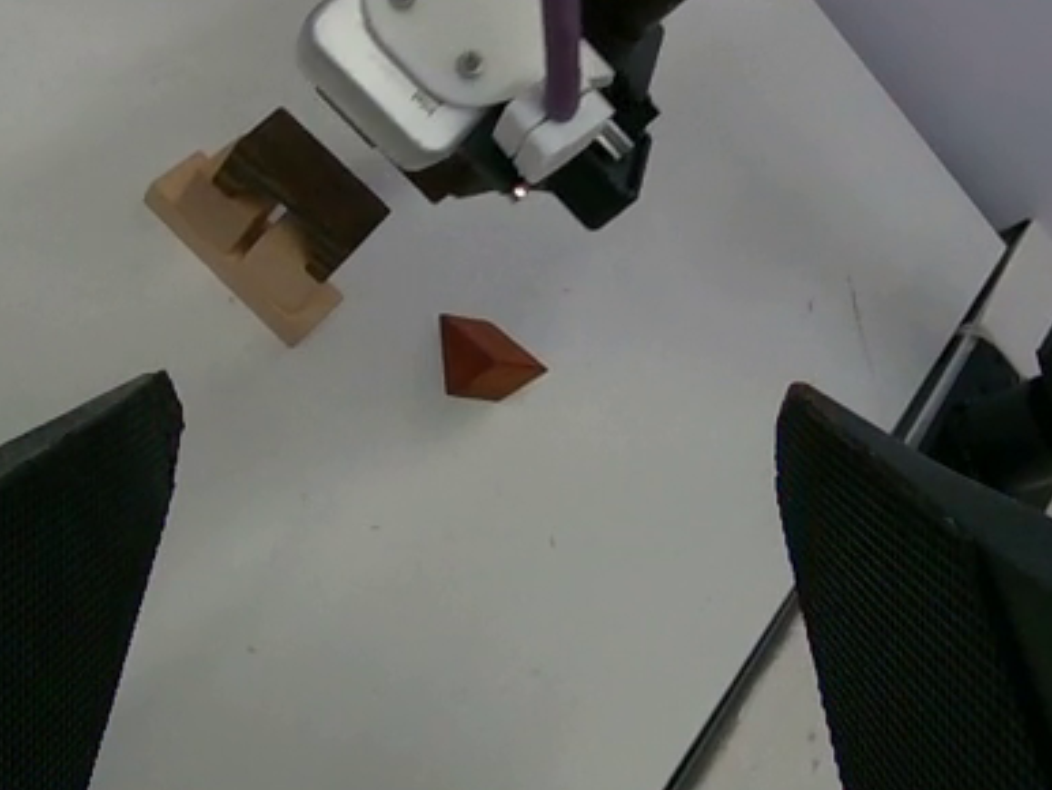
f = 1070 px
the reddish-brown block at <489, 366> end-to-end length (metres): 0.049
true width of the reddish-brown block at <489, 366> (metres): 0.033
